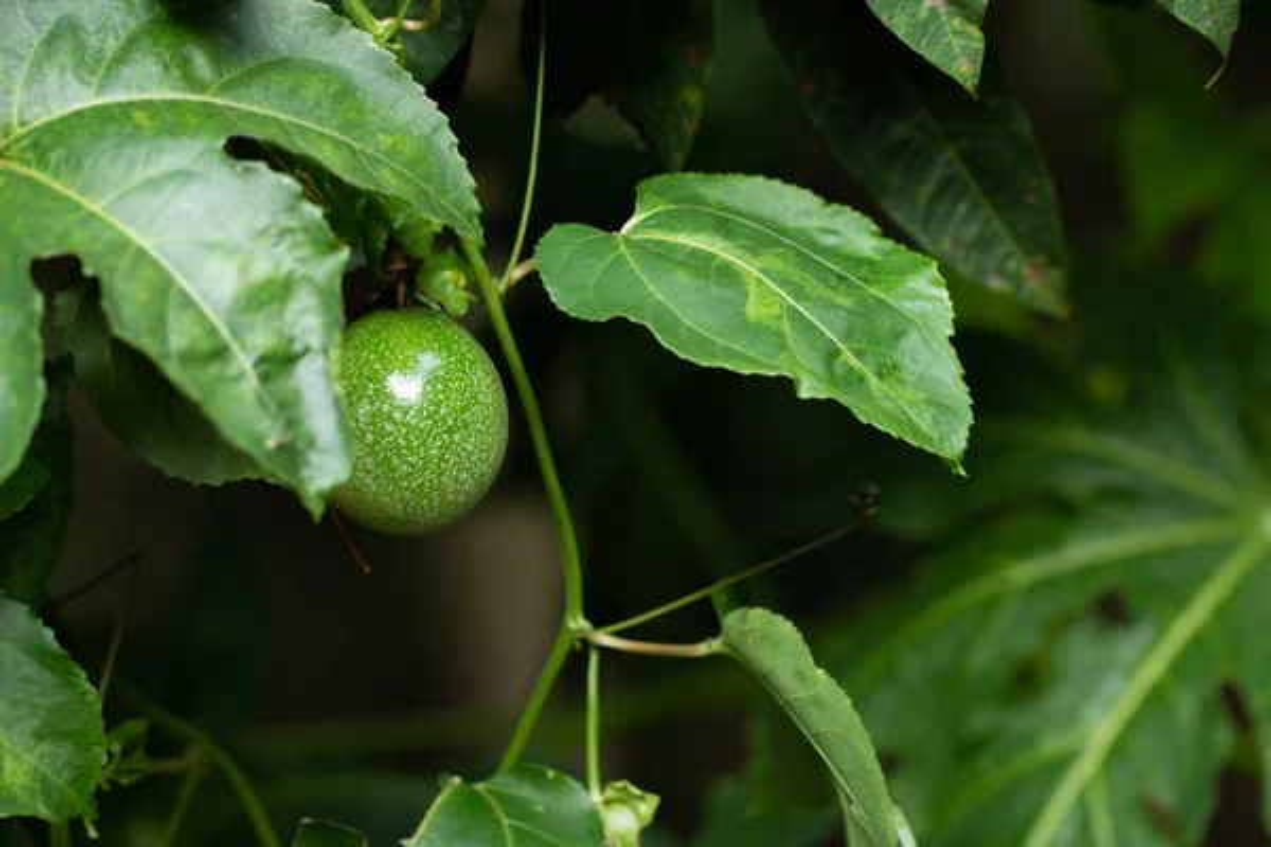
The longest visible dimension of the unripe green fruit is 5 cm.
